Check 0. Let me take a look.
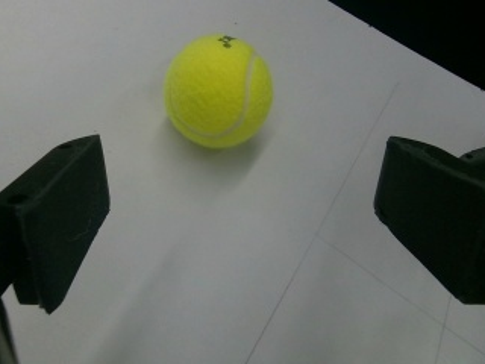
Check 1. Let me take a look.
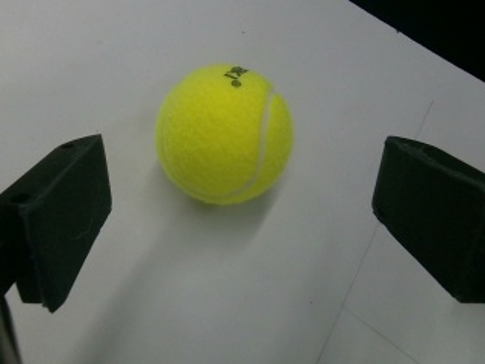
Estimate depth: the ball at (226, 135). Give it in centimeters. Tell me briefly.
Looks like 13.3 centimetres.
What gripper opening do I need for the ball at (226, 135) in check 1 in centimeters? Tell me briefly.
Probably around 6.2 centimetres.
